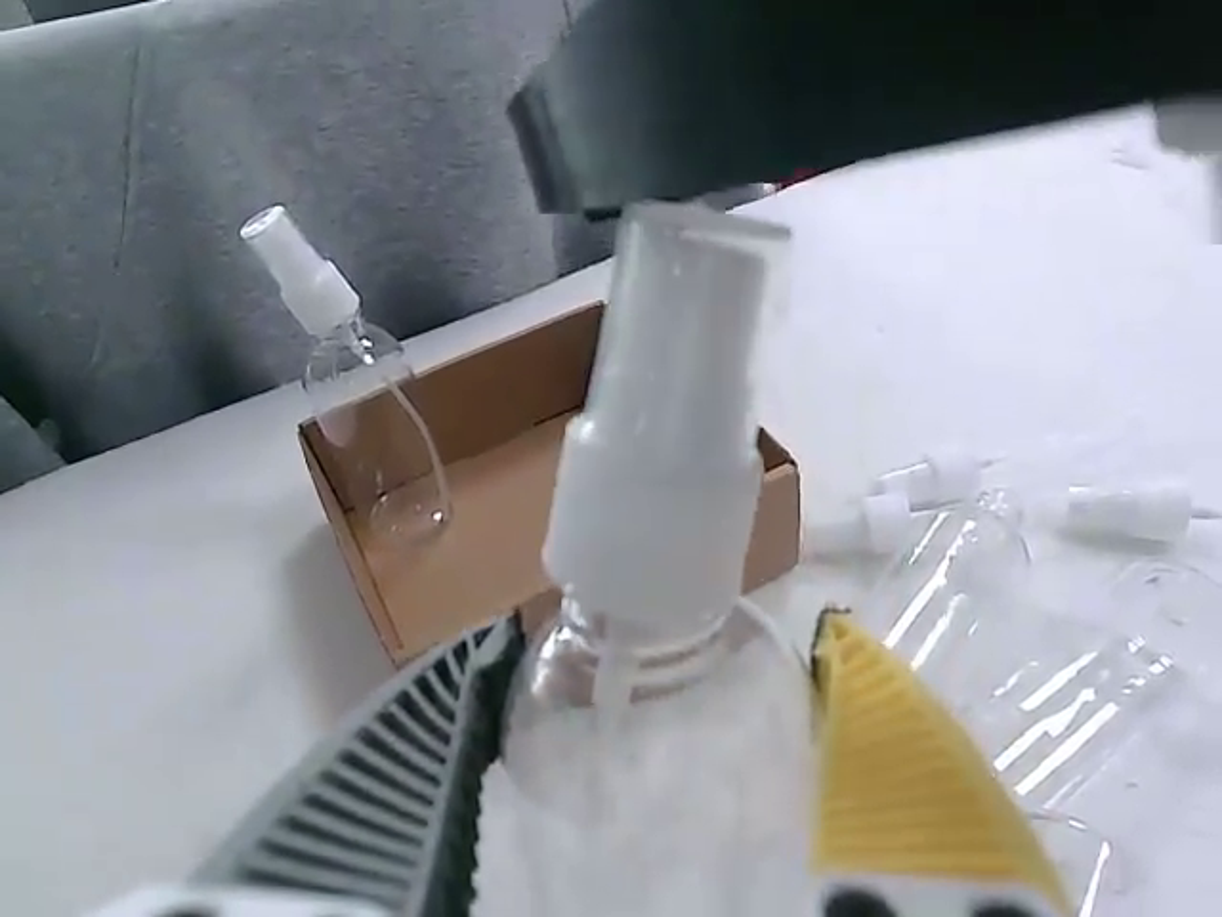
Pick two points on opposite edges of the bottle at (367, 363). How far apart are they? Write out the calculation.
True size ≈ 3.9 cm
Endpoints: (306, 389), (401, 350)
Apparent size = sqrt((401 - 306)^2 + (389 - 350)^2) = 103 px
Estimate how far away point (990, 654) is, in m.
0.29
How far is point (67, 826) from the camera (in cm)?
30.3
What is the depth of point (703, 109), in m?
0.07
